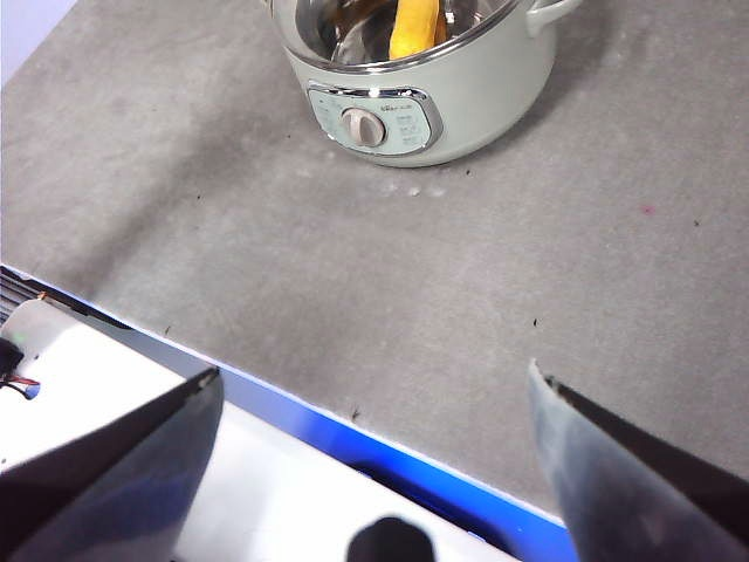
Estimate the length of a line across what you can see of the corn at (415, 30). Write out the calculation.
Actual span ≈ 4.5 cm
Opposite edges: (392, 30), (437, 30)
Span in the image = 437 - 392 = 45 px
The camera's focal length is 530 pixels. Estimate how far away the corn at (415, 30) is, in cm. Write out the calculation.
Distance = focal length * actual span / span in the image = 530 * 4.5 / 45 = 53.0 cm
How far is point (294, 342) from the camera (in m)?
0.473
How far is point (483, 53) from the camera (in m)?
0.402
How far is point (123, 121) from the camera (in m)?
0.686
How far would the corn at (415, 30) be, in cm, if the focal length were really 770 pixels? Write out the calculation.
Distance = focal length * actual span / span in the image = 770 * 4.5 / 45 = 77.0 cm
